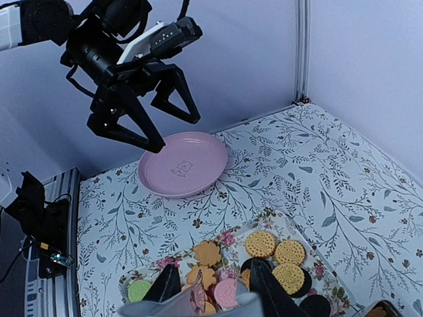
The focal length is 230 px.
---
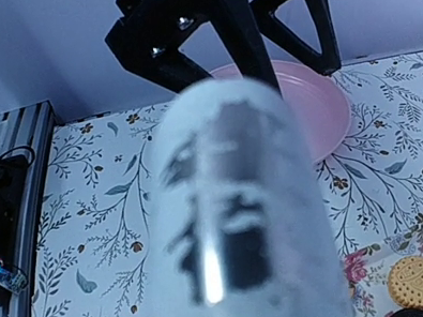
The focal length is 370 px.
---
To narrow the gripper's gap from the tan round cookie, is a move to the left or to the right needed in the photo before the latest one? right
